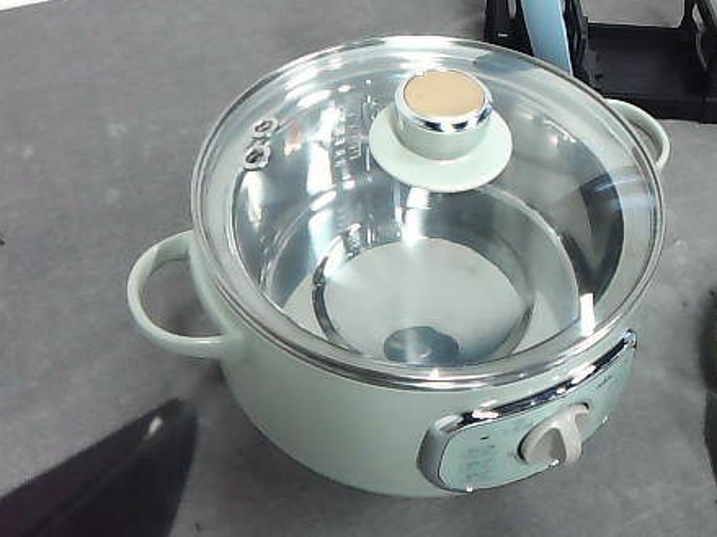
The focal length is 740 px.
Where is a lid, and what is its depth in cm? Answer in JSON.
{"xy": [386, 273], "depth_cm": 47.4}
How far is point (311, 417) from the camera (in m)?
0.348
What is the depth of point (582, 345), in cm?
34.5
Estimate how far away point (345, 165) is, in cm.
46.9
